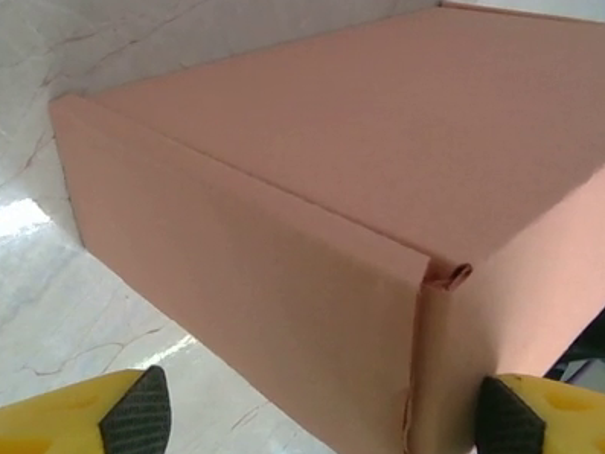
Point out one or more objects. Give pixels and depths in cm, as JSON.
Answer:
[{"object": "box", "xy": [416, 143], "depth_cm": 10.5}]

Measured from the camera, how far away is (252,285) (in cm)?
10.0

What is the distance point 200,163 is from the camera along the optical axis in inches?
3.96

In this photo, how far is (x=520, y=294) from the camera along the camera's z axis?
8.9 cm

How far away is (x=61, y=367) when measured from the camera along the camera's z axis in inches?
6.39

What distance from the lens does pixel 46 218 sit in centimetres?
14.2

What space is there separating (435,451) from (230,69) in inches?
4.00

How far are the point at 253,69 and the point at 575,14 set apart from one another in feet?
0.776

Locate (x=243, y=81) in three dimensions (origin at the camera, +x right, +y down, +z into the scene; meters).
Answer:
(-0.014, -0.034, 0.140)

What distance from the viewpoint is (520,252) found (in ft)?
0.272

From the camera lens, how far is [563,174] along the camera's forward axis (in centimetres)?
9.4

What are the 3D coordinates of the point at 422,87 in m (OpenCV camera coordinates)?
(0.027, -0.031, 0.131)

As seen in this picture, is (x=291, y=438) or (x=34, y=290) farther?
(x=291, y=438)

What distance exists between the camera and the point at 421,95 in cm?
12.6

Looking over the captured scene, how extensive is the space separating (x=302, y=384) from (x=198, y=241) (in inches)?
1.19

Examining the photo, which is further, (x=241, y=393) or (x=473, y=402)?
(x=241, y=393)

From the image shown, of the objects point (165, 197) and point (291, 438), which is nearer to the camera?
point (165, 197)

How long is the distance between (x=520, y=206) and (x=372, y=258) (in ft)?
0.083
